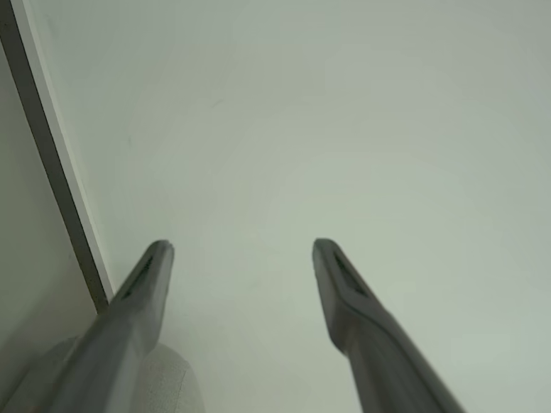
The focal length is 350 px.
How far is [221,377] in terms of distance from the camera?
101.4 cm

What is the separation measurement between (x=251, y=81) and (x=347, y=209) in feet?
1.020

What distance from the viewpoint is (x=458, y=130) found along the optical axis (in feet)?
2.101

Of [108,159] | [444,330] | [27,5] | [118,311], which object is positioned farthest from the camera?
[444,330]

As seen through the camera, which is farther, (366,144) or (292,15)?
(366,144)

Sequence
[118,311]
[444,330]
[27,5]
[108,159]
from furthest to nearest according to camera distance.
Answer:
[444,330] > [108,159] > [27,5] > [118,311]

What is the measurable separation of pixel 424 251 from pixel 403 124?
11.38 inches

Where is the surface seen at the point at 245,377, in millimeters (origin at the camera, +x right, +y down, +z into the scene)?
(-88, 511, 1009)

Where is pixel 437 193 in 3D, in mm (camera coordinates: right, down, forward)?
(308, -24, 701)

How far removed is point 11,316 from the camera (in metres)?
0.579

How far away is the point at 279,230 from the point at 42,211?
49.7 centimetres

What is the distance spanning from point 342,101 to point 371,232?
0.281m

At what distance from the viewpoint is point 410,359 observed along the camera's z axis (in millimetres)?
68

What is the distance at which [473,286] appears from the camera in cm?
81.3

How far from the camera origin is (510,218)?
2.381 ft

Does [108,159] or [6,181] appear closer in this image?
[6,181]

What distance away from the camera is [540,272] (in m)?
0.788

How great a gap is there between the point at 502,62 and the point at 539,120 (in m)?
0.129

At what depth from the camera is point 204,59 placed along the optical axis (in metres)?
0.581

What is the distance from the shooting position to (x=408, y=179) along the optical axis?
27.10 inches

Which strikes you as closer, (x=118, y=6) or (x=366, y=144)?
(x=118, y=6)

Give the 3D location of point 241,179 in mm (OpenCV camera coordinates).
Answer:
(-66, -53, 689)
